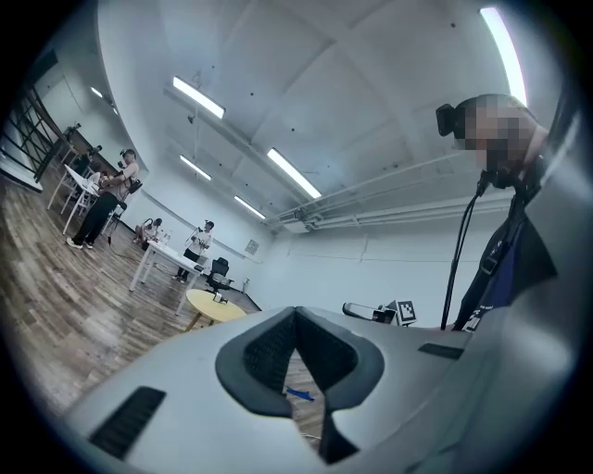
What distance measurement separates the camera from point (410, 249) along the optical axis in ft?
7.300

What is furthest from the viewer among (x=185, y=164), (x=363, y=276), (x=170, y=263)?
(x=185, y=164)

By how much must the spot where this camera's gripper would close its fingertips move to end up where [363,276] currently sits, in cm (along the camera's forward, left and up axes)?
(256.2, -136.1, -82.4)

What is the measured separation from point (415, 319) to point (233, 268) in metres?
6.550

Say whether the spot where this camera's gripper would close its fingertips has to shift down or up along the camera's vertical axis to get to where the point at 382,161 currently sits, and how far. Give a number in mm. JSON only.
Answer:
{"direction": "up", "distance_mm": 1621}

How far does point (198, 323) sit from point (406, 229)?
426.8 cm

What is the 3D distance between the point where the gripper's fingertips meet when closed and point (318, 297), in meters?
3.459

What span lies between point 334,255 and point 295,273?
4.831ft

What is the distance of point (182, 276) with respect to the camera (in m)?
3.071

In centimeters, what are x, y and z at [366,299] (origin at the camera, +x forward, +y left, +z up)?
(235.9, -130.9, -124.8)

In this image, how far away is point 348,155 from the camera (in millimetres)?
2752

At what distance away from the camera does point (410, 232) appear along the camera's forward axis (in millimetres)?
2378

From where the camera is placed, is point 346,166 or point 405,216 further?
point 346,166

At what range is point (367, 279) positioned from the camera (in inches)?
101.50

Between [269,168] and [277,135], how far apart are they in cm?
97.8

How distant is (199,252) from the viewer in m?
3.207

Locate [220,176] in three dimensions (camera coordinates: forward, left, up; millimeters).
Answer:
(4370, 2711, 2053)

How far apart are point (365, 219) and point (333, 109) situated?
2272 mm

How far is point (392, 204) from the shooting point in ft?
9.765

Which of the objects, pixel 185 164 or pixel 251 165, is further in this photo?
pixel 185 164

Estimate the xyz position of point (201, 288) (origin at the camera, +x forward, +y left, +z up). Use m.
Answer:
(3.538, 2.873, -1.626)

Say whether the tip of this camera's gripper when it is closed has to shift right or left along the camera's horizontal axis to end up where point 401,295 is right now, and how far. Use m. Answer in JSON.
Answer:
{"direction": "right", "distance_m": 1.754}

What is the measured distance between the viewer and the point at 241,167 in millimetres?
4076

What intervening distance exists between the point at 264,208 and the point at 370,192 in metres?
3.793

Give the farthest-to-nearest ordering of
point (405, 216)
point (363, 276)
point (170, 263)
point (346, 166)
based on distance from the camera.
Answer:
point (170, 263) > point (346, 166) > point (363, 276) > point (405, 216)

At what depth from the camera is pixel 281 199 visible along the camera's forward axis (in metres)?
4.966
